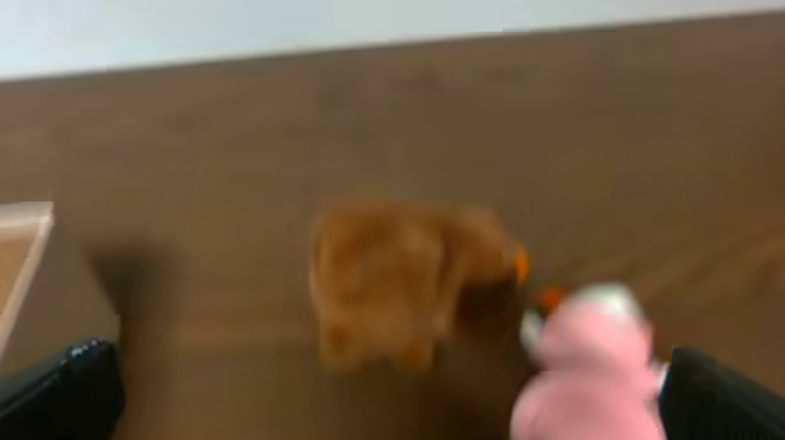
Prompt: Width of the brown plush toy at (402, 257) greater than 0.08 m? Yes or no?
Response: yes

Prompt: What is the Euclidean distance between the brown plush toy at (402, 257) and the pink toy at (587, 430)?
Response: roughly 0.115 m

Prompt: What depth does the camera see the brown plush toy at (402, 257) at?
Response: roughly 0.291 m

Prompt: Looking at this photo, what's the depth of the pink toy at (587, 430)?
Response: roughly 0.252 m

